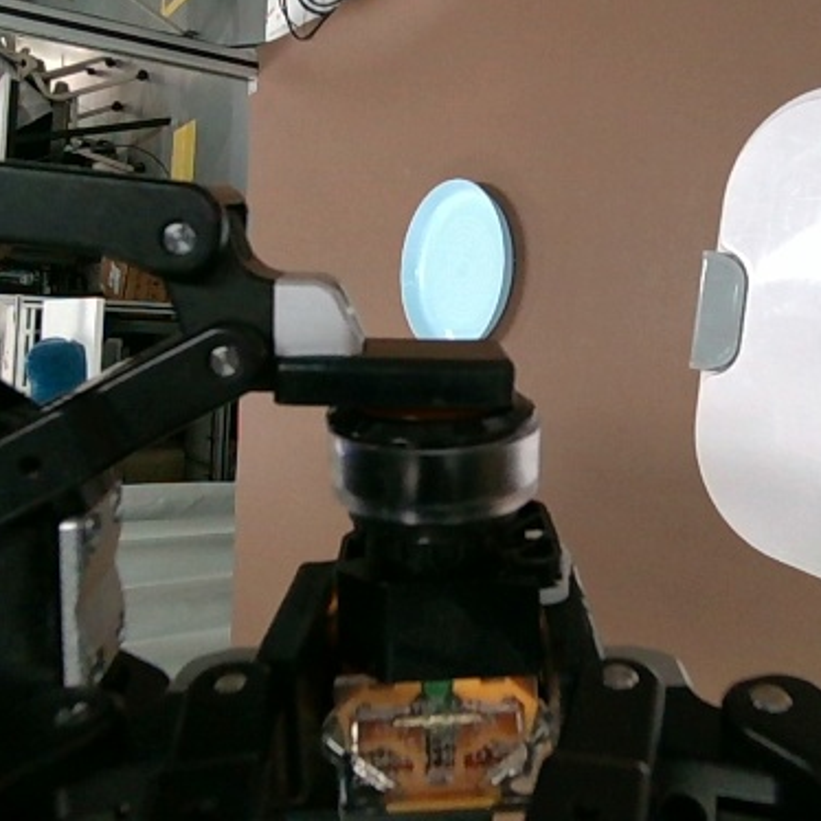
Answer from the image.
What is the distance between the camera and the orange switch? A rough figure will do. roughly 5 in
